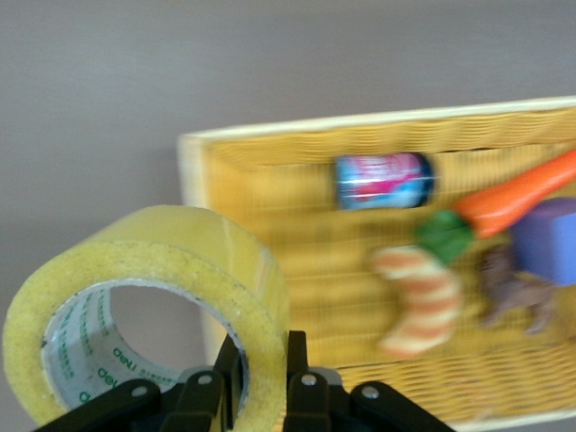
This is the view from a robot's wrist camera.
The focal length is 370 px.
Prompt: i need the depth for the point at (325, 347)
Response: about 0.376 metres

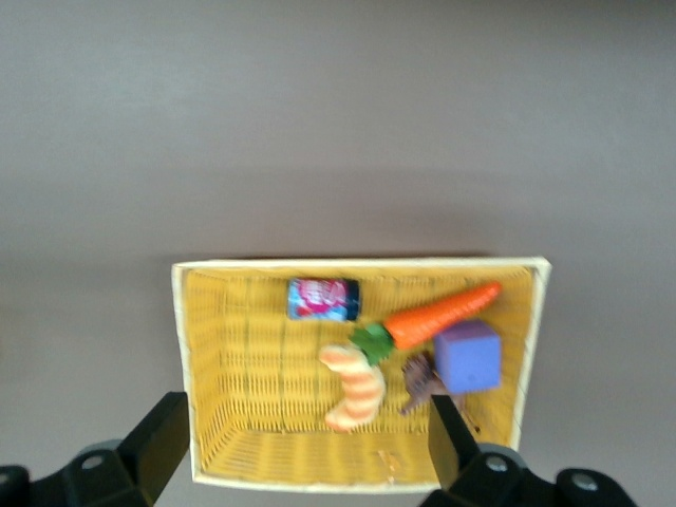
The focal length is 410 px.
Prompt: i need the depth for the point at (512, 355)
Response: about 0.471 metres

